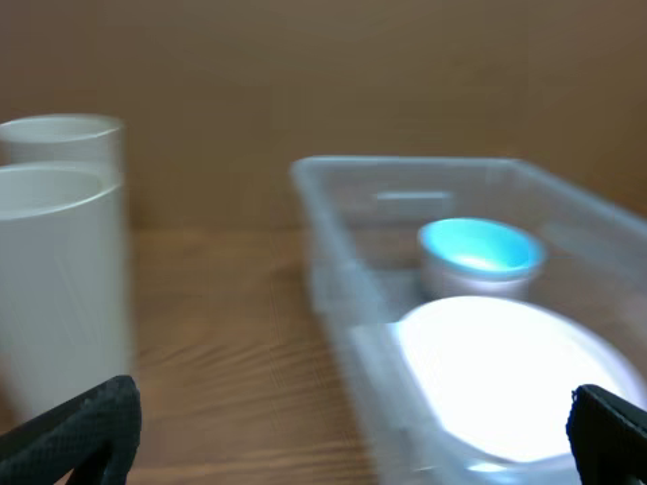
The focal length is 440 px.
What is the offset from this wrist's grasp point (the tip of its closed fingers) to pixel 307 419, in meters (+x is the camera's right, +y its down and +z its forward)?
(-0.018, 0.097, 0.229)

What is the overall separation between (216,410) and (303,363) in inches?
3.20

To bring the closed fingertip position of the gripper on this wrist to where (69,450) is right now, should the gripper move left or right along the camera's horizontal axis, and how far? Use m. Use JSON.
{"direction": "left", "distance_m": 0.049}

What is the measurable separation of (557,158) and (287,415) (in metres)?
0.559

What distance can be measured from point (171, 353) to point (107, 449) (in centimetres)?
31.6

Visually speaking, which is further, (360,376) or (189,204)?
(189,204)

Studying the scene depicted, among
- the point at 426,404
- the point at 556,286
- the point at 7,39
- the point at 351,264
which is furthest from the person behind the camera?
the point at 7,39

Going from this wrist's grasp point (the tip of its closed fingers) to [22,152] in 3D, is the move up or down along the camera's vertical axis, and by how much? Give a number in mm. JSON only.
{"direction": "up", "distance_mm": 105}

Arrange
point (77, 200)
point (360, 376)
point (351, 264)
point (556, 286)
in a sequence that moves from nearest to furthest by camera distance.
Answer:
point (351, 264) → point (77, 200) → point (360, 376) → point (556, 286)

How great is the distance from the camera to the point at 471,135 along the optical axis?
1.990ft

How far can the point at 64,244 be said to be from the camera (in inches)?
9.60

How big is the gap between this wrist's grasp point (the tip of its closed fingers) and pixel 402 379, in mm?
93

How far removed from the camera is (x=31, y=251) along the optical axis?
23.6cm

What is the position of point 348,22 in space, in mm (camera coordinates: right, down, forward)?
(30, -263, 520)

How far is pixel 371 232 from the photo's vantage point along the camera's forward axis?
1.643ft

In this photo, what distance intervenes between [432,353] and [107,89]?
464mm

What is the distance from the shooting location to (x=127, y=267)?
0.511m

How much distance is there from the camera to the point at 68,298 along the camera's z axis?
0.258m

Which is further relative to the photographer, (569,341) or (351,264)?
(569,341)

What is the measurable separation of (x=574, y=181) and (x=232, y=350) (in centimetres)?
58.4

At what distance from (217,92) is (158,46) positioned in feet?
0.256

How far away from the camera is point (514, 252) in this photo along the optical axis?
0.466 metres

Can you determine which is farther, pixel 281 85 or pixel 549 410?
pixel 281 85

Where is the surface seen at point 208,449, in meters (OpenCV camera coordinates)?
(-0.077, 0.139, 0.300)

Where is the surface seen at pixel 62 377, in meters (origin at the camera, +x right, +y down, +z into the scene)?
(-0.160, 0.083, 0.280)

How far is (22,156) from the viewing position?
36.4cm

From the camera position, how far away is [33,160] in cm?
36.5
